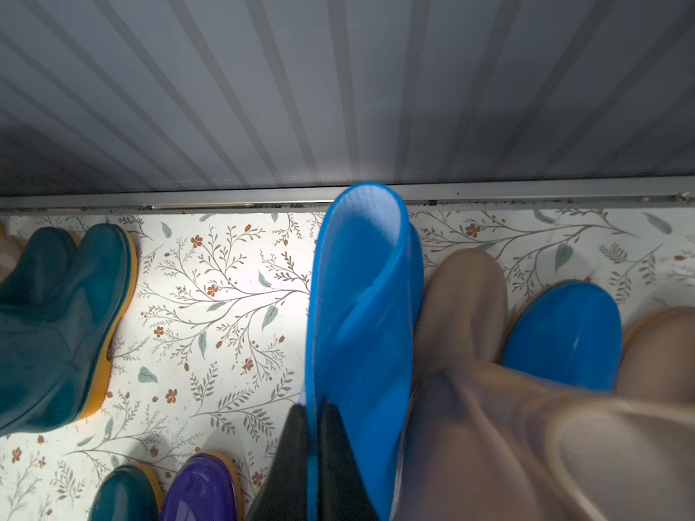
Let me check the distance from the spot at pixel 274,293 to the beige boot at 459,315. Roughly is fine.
22 centimetres
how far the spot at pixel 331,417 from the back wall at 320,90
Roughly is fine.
26 centimetres
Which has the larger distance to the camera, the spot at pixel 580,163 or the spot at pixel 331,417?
The spot at pixel 580,163
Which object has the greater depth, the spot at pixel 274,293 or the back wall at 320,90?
The spot at pixel 274,293
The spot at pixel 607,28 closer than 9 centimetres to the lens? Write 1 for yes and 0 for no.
0
